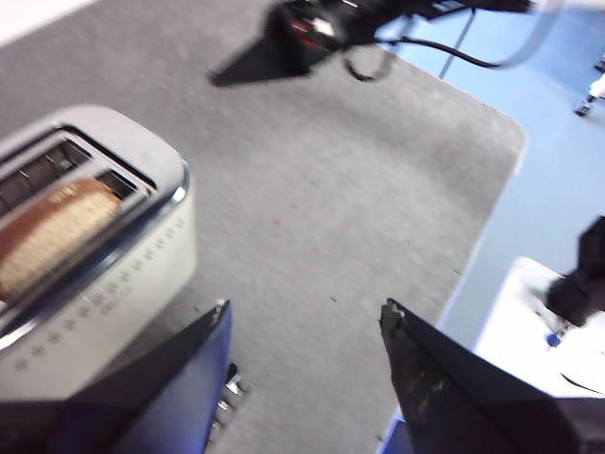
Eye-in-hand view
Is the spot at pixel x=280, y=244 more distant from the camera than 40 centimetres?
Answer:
Yes
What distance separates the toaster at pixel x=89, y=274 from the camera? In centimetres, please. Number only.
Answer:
33.5
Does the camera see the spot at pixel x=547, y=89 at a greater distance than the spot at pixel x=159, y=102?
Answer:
Yes
